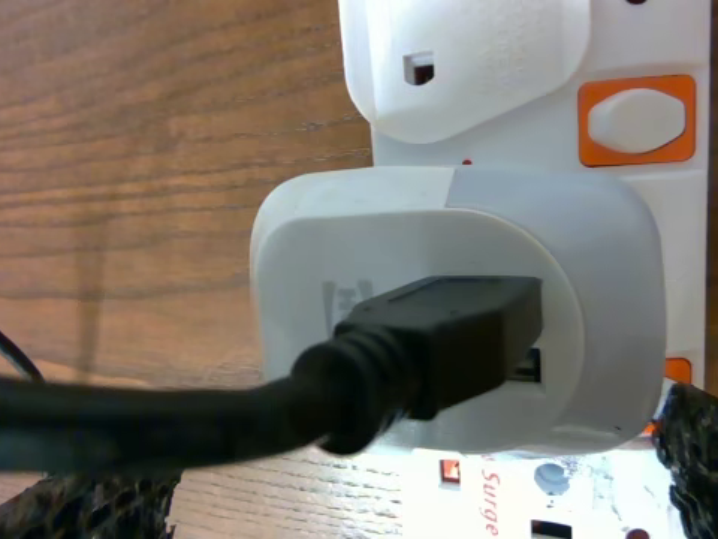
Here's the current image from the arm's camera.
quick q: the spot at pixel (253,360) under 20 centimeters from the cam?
yes
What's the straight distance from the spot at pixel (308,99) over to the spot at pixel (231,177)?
3.6 centimeters
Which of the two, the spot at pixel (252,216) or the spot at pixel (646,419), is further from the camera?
the spot at pixel (252,216)
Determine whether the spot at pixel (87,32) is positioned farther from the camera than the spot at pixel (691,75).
yes
